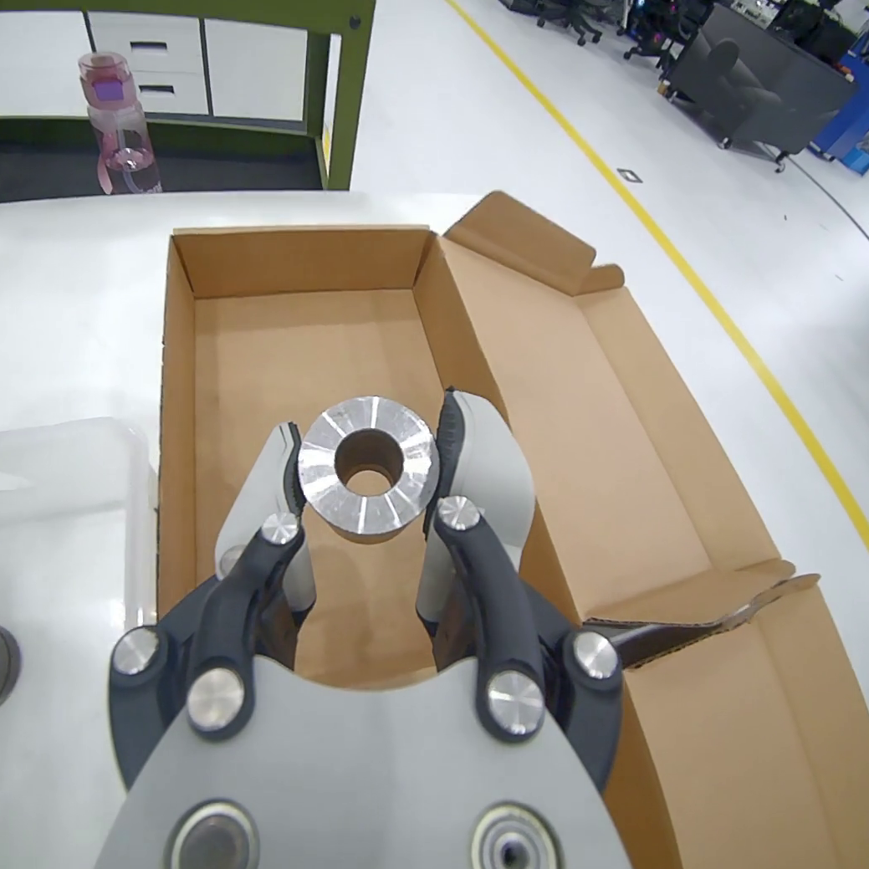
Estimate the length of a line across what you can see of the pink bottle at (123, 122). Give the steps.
Real size ≈ 7.4 cm
Opposite edges: (93, 128), (144, 119)
Size in the image = √((144 − 93)² + (128 − 119)²) = 52 px
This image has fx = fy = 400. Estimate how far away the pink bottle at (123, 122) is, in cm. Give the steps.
Distance from the camera = focal length × real size / size in the image = 400 × 7.4 / 52 = 56.9 cm
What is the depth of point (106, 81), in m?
0.487
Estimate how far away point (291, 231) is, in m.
0.312
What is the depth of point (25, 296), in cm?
33.6
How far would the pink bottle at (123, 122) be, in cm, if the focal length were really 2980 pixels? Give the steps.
Distance from the camera = focal length × real size / size in the image = 2980 × 7.4 / 52 = 424.1 cm
